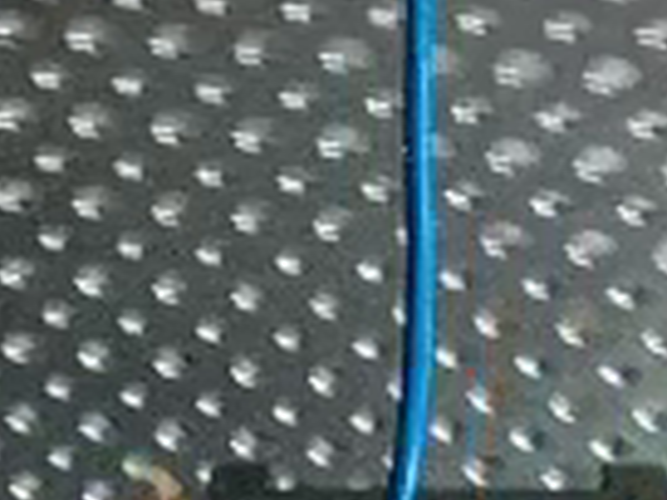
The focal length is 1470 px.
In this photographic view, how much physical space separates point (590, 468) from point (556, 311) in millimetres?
42

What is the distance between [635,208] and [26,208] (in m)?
0.148

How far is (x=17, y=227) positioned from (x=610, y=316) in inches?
5.76

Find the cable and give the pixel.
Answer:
(424, 139)

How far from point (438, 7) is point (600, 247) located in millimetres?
66

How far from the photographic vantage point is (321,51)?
1.115 feet

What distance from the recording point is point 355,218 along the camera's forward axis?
0.351m

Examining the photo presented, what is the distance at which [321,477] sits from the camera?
0.373 m

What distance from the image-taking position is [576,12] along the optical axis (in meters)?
0.325

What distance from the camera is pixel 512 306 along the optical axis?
13.70 inches

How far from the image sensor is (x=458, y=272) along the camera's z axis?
1.157 ft

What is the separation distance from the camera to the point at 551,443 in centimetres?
35.6

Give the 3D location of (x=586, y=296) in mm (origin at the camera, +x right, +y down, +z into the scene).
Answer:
(59, 11, 344)

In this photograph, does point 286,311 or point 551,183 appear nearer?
point 551,183

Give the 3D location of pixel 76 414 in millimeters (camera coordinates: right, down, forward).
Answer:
(-66, 42, 381)

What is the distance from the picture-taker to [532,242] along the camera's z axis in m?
0.342
